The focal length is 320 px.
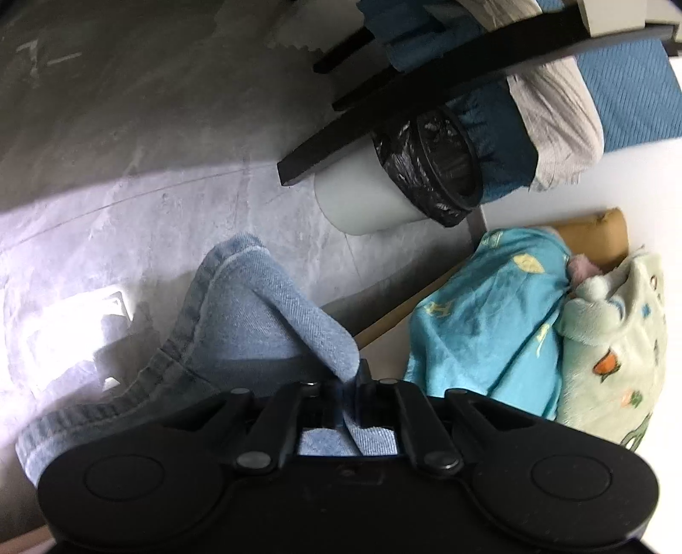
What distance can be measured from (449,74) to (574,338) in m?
0.38

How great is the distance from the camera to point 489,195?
56.8 centimetres

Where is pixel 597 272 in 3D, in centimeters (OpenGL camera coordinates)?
(53.1, 4.2, -52.4)

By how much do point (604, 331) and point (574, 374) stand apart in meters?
0.08

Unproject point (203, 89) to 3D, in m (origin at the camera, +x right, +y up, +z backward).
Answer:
(-0.269, 0.376, -0.452)

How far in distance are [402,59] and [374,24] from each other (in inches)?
3.93

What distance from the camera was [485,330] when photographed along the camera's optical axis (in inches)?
12.31

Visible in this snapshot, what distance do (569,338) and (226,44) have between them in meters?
0.83

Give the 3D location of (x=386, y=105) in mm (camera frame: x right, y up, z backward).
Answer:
(49, 245, -361)

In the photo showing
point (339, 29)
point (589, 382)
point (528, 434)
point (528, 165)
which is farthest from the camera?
point (339, 29)

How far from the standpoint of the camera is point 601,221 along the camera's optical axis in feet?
2.07

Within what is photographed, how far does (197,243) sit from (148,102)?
275 mm

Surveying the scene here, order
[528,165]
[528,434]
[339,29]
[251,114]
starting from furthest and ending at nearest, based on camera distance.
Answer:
1. [339,29]
2. [251,114]
3. [528,165]
4. [528,434]

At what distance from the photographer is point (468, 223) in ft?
3.42

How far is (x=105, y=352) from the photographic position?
13.35 inches

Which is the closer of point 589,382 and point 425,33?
point 589,382

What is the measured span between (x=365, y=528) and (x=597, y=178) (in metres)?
1.01

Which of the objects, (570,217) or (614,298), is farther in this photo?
(570,217)

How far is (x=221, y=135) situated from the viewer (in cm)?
47.9

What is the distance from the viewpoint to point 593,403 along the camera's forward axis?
367 mm

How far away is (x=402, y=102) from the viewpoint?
345mm

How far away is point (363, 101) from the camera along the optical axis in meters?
0.38

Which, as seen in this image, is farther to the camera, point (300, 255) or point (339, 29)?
point (339, 29)
